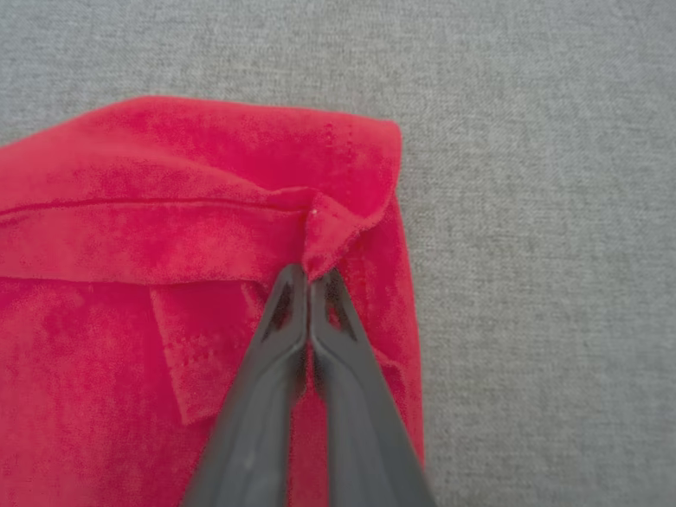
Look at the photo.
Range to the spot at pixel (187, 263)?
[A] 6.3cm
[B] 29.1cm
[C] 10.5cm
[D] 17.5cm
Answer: C
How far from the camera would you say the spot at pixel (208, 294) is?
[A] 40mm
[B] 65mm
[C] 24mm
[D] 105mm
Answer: D
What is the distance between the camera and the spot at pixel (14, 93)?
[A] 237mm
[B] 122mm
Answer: B
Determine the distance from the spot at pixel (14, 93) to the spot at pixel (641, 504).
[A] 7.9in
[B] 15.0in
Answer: A
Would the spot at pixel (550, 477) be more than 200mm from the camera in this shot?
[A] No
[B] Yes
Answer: A
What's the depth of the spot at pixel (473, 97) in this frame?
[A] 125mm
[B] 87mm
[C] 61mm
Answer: A
